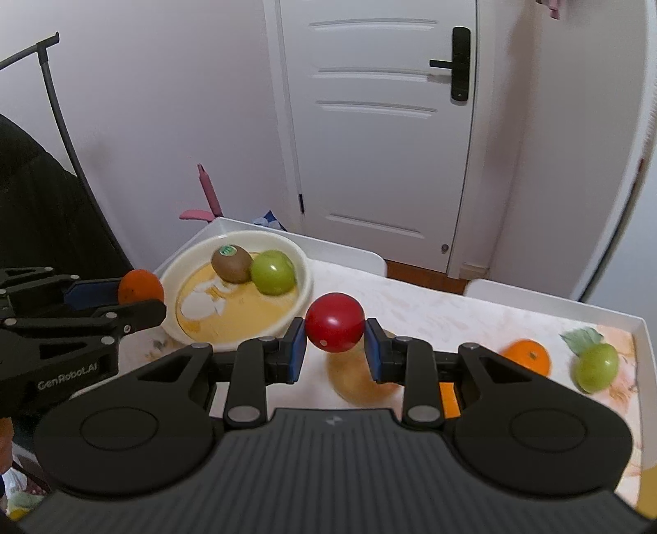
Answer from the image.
I'm checking: the yellowish pear near (352,386) further than 0.49 m from the camera? True or false?
Answer: false
how far is the white door near (381,123) from the kiwi near (231,263) in real life
Answer: 0.96 m
Please report the distance between the lens and the red fruit near (335,323).
Answer: 0.13 m
How far does the camera sit from the floral tablecloth near (431,304)?
Answer: 0.35 m
Which one's nearer, the white door near (381,123) or the bowl near (302,256)?
Answer: the bowl
